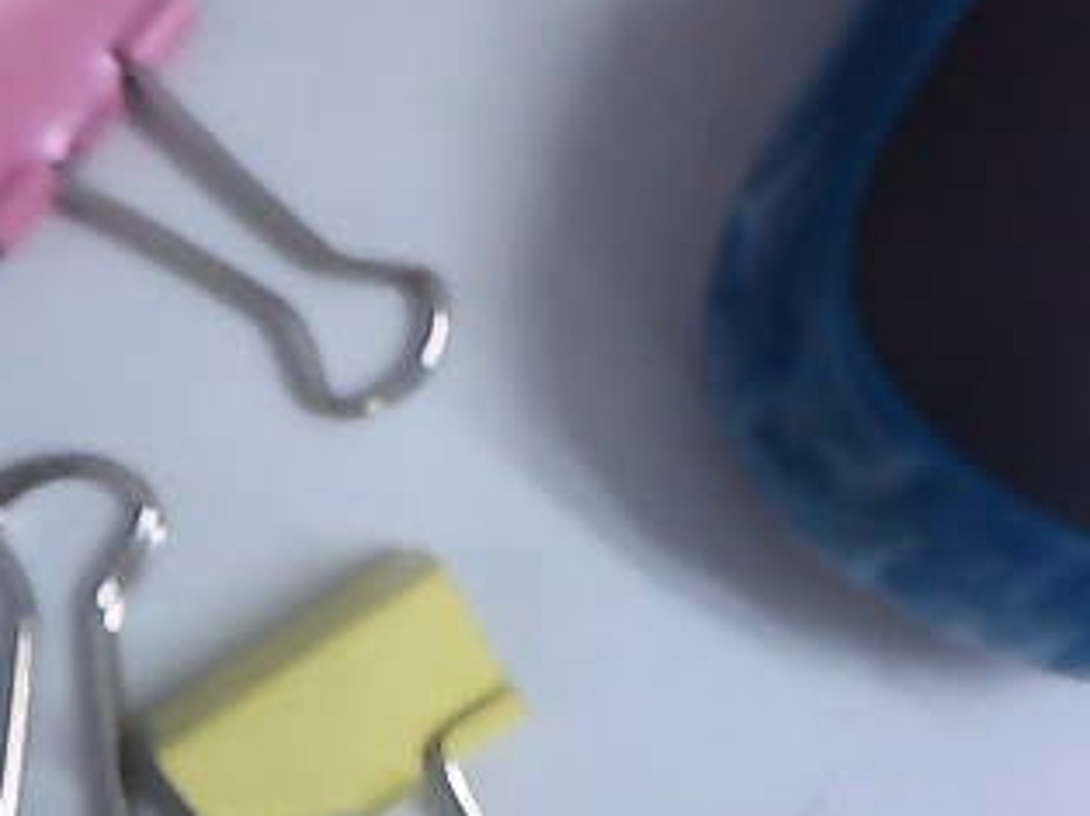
Counting pixel columns from the left edge, does the yellow clip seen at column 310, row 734 come before the middle column?
Answer: yes
To look directly at the yellow clip, should a person facing the camera head-on turn right or left?
Answer: right
